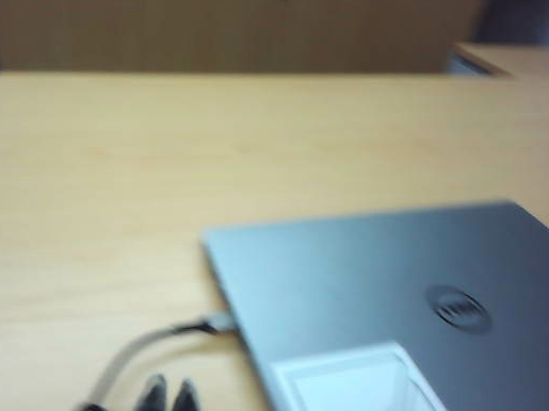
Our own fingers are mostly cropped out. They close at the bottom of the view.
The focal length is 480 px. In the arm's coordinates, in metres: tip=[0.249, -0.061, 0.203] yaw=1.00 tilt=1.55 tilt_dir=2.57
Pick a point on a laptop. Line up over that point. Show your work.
Laptop: at (396, 328)
Going straight down, the gripper lands: below the picture
Offset right in the picture: about 0.138 m
Offset up in the picture: about 0.183 m
Picture right, in the arm's axes = (cos(yaw), sin(yaw)) = (cos(1.00), sin(1.00)) = (0.540, 0.841)
Picture up, in the arm's axes = (-sin(yaw), cos(yaw)) = (-0.841, 0.540)
Move = offset right * picture right + offset up * picture up = 0.138 * (0.540, 0.841) + 0.183 * (-0.841, 0.540) = (-0.079, 0.215) m
New position = tip + move = (0.249, -0.061) + (-0.079, 0.215) = (0.170, 0.154) m
Distance to move = sqrt((-0.079)^2 + 0.215^2) = 0.229 m
Lined up to begin with (within 0.02 m)? 0.229 >= 0.02, so no
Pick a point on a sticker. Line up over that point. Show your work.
Sticker: at (365, 406)
Going straight down, the gripper lands: below the picture
Offset right in the picture: about 0.103 m
Offset up in the picture: about 0.122 m
Picture right, in the arm's axes = (cos(yaw), sin(yaw)) = (cos(1.00), sin(1.00)) = (0.540, 0.841)
Picture up, in the arm's axes = (-sin(yaw), cos(yaw)) = (-0.841, 0.540)
Move = offset right * picture right + offset up * picture up = 0.103 * (0.540, 0.841) + 0.122 * (-0.841, 0.540) = (-0.047, 0.153) m
New position = tip + move = (0.249, -0.061) + (-0.047, 0.153) = (0.202, 0.092) m
Distance to move = sqrt((-0.047)^2 + 0.153^2) = 0.160 m
Lined up to begin with (within 0.02 m)? 0.160 >= 0.02, so no
